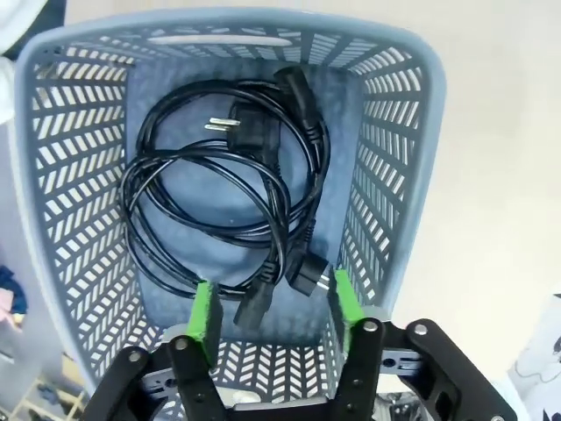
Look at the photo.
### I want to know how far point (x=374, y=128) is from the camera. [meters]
~0.203m

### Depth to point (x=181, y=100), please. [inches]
~9.2in

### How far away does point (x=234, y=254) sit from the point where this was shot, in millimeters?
~298mm

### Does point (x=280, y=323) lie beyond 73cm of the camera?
No

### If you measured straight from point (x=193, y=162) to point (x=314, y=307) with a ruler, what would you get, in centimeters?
~18.4cm

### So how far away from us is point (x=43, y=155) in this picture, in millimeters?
~155mm

